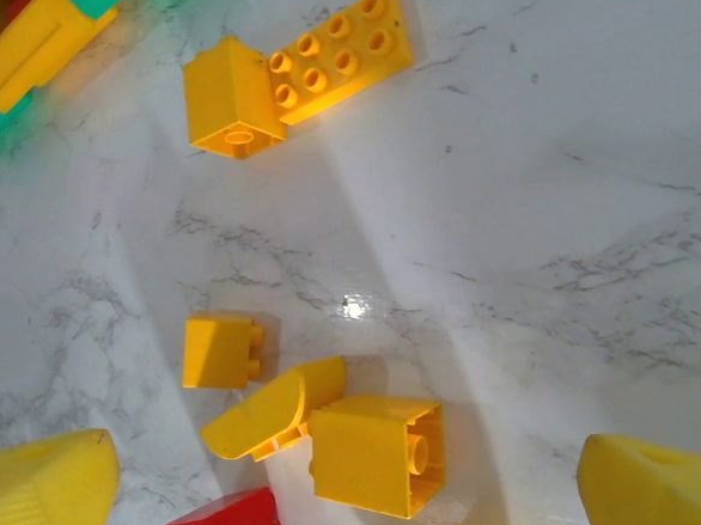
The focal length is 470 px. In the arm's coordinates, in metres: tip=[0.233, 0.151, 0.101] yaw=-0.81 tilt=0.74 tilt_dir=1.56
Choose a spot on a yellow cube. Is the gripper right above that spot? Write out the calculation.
Yellow cube: pixel (378, 445)
Spot straight below the gripper: (487, 388)
Gap right in the picture ≈ -0.027 m
Gap up in the picture ≈ -0.017 m
Picture right, in the arm's axes = (cos(yaw), sin(yaw)) = (cos(-0.81), sin(-0.81)) = (0.689, -0.724)
Picture up, in the arm's axes = (-sin(yaw), cos(yaw)) = (0.724, 0.689)
Move = gap right × picture right + gap up × picture up = -0.027 × (0.689, -0.724) + (-0.017) × (0.724, 0.689) = (-0.031, 0.008) m
Target = tip + move = (0.233, 0.151) + (-0.031, 0.008) = (0.202, 0.159) m
Length of the move = √((-0.031)² + 0.008²) = 0.032 m
Lined up (within 0.02 m)? 0.032 ≥ 0.02, so no
